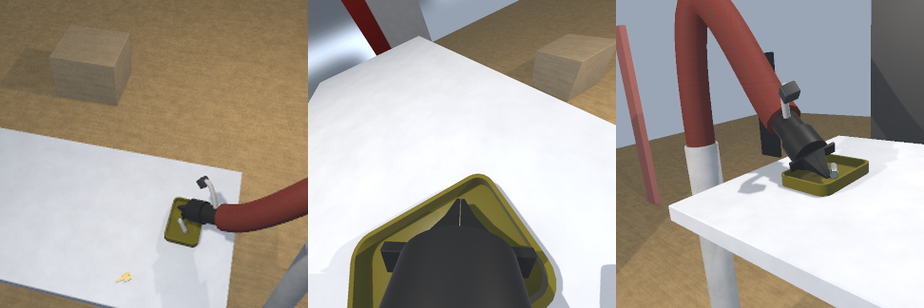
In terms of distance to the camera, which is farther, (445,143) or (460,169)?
(445,143)

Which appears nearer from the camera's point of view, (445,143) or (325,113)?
(445,143)

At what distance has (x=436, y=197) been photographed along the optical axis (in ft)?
0.474

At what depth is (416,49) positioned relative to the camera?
581 mm

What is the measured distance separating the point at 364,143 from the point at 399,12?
1.637 m

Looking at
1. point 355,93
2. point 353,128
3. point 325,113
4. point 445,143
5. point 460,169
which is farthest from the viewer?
point 355,93

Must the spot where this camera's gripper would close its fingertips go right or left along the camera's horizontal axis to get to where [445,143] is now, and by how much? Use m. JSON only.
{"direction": "left", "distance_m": 0.024}

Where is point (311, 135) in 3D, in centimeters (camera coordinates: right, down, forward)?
(-38.1, -4.8, 35.4)

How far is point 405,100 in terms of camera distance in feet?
1.093

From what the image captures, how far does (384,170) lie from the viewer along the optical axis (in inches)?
8.48

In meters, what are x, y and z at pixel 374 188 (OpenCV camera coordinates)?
(-0.123, 0.049, 0.198)

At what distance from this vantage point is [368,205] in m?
0.184

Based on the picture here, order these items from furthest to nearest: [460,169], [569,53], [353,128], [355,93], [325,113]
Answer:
1. [569,53]
2. [355,93]
3. [325,113]
4. [353,128]
5. [460,169]

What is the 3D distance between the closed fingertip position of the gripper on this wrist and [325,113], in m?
0.519

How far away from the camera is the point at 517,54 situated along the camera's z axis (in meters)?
2.063

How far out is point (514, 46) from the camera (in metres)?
2.252

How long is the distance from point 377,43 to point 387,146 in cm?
215.4

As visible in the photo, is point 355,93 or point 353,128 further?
point 355,93

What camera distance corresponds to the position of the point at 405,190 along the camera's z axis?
0.184 meters

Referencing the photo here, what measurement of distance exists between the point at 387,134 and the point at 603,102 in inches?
65.28

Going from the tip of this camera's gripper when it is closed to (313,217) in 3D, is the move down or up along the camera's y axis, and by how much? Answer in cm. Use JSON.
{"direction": "down", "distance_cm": 4.4}

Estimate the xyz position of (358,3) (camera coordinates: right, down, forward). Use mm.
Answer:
(-1066, -1552, 1443)

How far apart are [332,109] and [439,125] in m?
0.400

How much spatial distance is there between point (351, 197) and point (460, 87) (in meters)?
0.279

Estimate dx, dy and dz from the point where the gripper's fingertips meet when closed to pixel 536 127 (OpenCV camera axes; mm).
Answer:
(101, -81, 54)

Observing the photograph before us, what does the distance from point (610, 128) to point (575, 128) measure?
0.110 ft

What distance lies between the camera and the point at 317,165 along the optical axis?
0.268 meters
